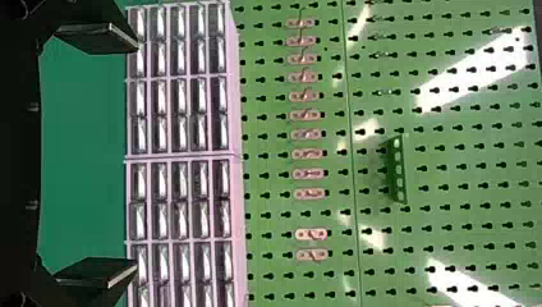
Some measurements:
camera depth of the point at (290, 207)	69.2 cm
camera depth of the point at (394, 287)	67.0 cm
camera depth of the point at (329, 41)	72.4 cm
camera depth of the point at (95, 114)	47.2 cm
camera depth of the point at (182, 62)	56.8 cm
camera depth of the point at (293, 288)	67.6 cm
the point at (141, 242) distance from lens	54.0 cm
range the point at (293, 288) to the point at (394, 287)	24.7 cm
